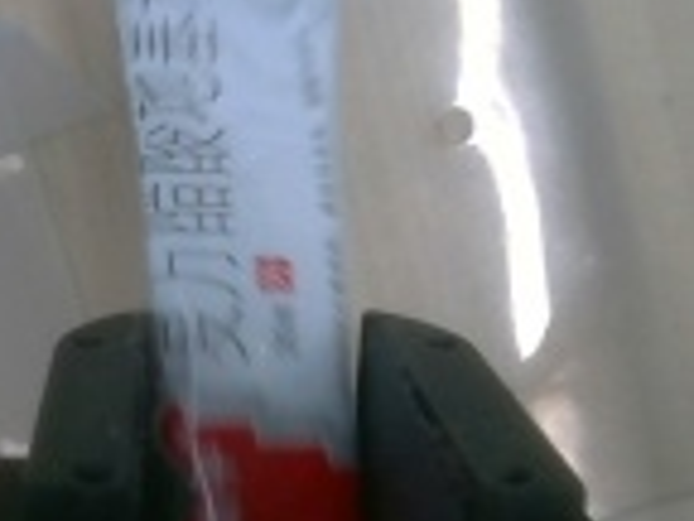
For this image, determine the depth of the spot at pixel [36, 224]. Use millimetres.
Estimated at 176 millimetres.

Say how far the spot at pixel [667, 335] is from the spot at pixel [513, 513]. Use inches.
I'd say 5.0 inches.

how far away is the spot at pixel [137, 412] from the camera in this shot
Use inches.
3.3 inches or so.

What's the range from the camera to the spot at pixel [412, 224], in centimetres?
18.5 centimetres or so.

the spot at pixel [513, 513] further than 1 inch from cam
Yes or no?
yes

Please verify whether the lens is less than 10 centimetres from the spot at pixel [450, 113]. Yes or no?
no

